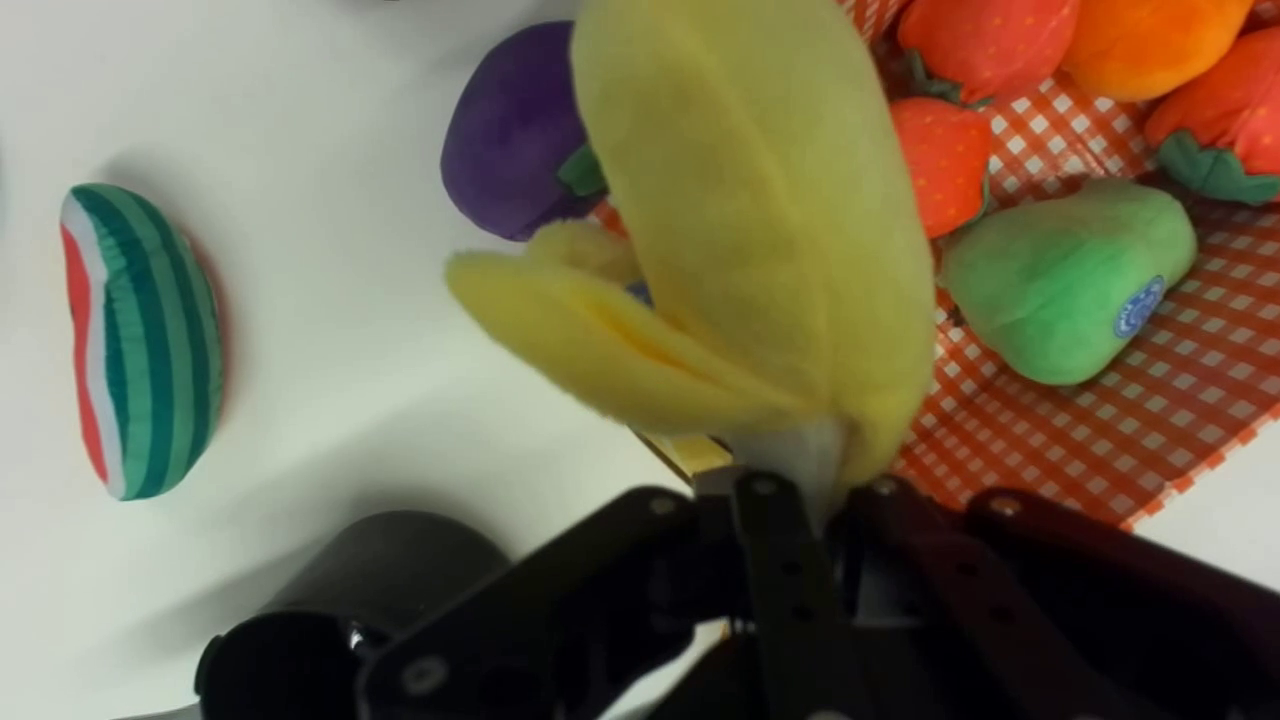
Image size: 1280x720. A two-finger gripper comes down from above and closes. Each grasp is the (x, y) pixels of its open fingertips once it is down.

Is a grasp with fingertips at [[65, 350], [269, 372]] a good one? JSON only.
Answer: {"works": true}

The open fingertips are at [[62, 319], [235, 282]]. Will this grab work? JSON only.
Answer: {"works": true}

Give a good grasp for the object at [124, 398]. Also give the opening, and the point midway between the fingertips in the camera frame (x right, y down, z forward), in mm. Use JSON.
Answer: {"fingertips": [[57, 307], [251, 365]], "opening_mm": 84, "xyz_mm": [-205, -10, 309]}

